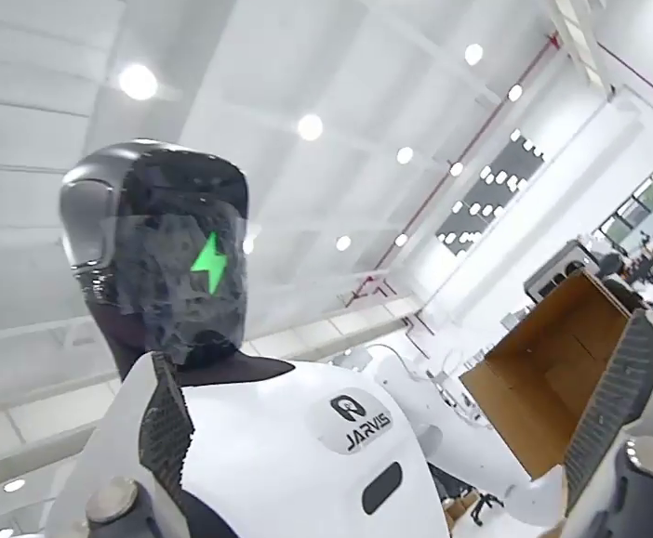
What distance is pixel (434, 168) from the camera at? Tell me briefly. Approximately 7.20 m.
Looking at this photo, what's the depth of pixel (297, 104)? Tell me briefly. Somewhere near 5.15 m.
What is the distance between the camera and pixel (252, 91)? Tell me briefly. Approximately 4.80 m.
